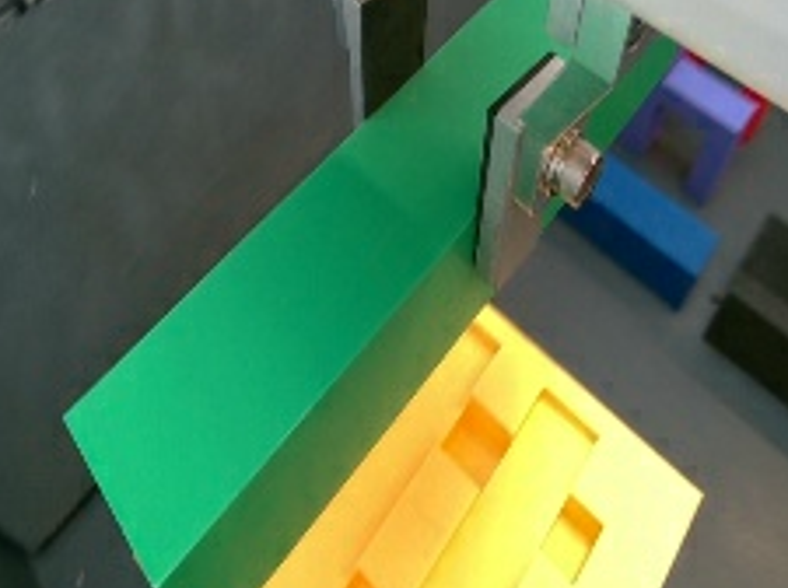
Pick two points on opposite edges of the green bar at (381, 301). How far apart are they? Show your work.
Actual span ~ 5.6 cm
Edge pixels: (275, 215), (444, 352)
Span in the image = sqrt((444 - 275)**2 + (352 - 215)**2) = 218 px
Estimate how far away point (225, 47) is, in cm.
40.7
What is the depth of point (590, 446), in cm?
33.3
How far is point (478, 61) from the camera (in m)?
0.165
